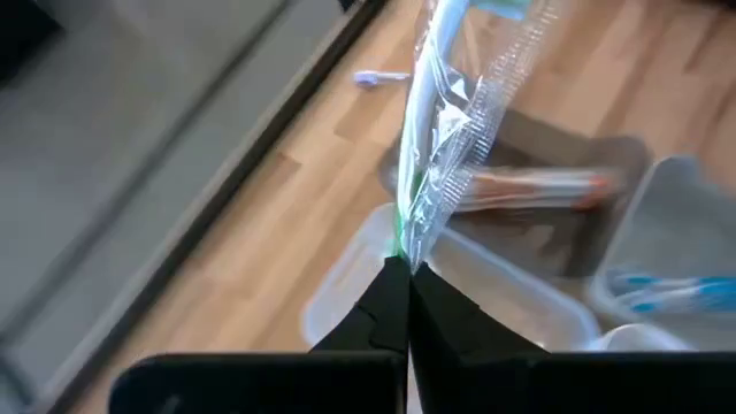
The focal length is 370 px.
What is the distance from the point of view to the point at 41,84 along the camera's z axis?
193.2cm

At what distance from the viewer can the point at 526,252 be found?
0.365 meters

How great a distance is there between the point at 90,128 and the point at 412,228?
7.129 feet

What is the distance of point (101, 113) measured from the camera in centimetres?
177.8

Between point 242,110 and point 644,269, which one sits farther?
point 242,110

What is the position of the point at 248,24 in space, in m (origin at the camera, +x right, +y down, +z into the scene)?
(-0.588, -0.892, 1.777)

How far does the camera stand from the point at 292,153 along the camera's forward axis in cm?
46.0

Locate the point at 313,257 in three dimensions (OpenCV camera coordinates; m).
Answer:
(-0.064, 0.051, 0.410)

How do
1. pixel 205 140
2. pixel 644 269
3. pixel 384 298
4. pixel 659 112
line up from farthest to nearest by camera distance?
pixel 205 140
pixel 659 112
pixel 644 269
pixel 384 298

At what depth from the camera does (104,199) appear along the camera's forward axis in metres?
1.596

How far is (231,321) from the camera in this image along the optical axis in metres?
0.403

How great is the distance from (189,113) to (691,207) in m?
1.792

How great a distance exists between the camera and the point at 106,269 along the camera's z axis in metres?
1.471

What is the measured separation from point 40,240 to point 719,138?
2.159 metres

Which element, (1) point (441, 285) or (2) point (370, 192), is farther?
(2) point (370, 192)

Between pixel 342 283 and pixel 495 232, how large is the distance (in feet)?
0.532

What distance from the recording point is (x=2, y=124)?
188.1 cm
